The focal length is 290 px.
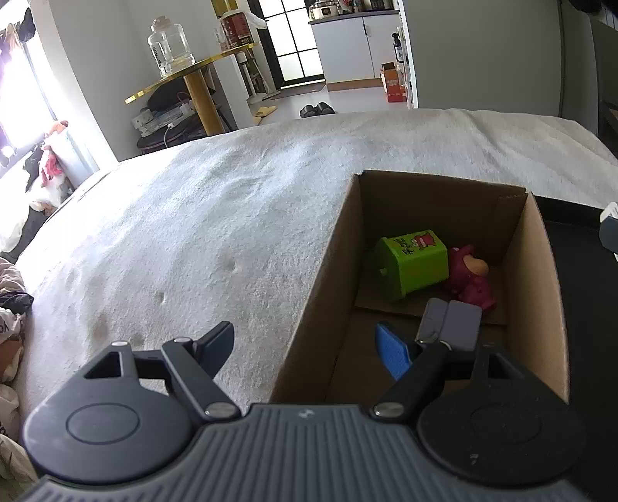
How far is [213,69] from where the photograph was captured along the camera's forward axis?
131.5 cm

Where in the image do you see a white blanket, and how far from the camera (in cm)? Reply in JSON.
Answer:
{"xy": [212, 231], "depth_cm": 38.3}

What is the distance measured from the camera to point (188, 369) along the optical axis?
76 mm

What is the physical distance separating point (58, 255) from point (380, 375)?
759 millimetres

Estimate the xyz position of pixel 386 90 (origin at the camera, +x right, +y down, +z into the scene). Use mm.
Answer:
(594, -1188, 1741)

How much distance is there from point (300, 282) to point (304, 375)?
0.140 metres

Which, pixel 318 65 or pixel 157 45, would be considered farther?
pixel 318 65

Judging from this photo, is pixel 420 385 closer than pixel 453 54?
Yes

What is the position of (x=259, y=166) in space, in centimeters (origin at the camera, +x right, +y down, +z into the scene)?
(-8.2, -16.8, 51.4)

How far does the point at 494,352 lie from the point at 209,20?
1.927m

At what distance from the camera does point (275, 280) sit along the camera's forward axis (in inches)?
11.27

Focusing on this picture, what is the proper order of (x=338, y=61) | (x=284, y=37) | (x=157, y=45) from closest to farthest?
(x=157, y=45)
(x=338, y=61)
(x=284, y=37)

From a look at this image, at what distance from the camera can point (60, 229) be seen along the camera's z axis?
652 mm

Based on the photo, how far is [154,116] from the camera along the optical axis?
1316 millimetres

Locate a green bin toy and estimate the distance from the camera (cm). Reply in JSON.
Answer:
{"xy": [413, 266], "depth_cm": 19.5}

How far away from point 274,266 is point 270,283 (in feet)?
0.078

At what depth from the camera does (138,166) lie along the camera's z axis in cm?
77.5

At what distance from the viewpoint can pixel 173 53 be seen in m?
0.633

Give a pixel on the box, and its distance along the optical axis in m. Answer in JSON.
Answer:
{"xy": [336, 251], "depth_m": 0.176}

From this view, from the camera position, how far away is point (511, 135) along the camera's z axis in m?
0.397
